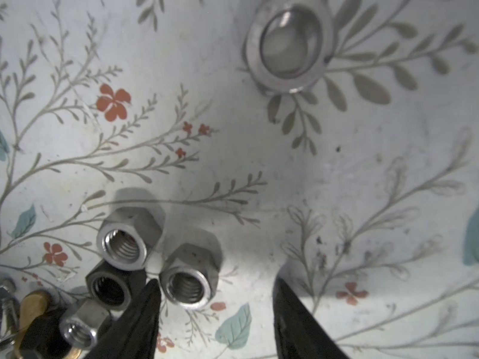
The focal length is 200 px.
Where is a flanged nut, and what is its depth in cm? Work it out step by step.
Pixel: (130, 231)
Endpoints: (111, 264), (143, 208)
Size in pixels = sqrt((143 - 111)^2 + (264 - 208)^2) = 64 px
Real size ≈ 2.7 cm
Depth = focal length * real size / size in pixels = 200 * 2.7 / 64 = 8.4 cm
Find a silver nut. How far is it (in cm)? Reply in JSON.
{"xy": [86, 320], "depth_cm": 11.0}
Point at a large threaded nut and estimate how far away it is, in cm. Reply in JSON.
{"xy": [114, 286], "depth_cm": 9.9}
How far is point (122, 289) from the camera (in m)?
0.098
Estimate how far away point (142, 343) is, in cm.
6.1
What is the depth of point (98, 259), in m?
0.109
